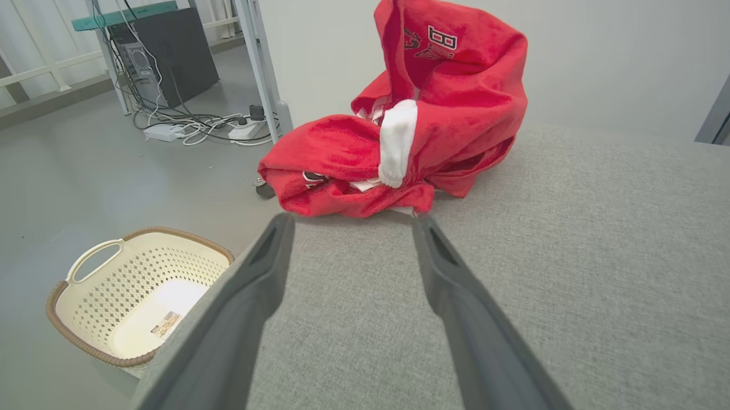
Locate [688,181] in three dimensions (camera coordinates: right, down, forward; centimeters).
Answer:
(28.8, -2.1, 26.1)

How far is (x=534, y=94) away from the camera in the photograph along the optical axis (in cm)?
62.1

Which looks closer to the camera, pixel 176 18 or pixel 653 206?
pixel 653 206

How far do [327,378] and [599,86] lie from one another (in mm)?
686

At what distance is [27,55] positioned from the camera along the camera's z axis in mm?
1502

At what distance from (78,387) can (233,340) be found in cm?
85.7

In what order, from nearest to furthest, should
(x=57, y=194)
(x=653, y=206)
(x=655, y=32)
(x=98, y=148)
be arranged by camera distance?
(x=653, y=206)
(x=655, y=32)
(x=57, y=194)
(x=98, y=148)

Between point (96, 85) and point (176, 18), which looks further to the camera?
point (96, 85)

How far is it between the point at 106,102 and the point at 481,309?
8.499 ft

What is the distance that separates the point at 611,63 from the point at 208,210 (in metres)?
1.109

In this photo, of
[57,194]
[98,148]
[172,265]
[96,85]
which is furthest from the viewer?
[96,85]

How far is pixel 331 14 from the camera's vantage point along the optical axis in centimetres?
71.7

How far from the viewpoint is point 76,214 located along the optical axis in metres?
1.066

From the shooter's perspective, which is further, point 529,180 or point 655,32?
point 655,32

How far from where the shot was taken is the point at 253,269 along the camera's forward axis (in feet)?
0.267

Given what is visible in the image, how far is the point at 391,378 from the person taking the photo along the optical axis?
0.556 ft

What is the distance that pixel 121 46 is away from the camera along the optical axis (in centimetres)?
141.2

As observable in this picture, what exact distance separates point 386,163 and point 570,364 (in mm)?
159

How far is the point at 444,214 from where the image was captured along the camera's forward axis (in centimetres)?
26.3

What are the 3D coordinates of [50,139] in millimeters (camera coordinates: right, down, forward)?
(-1723, -359, 1588)

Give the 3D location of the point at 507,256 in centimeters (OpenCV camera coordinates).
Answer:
(10.2, 3.6, 22.0)

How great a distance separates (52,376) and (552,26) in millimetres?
1251

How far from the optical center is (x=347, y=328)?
0.196 meters
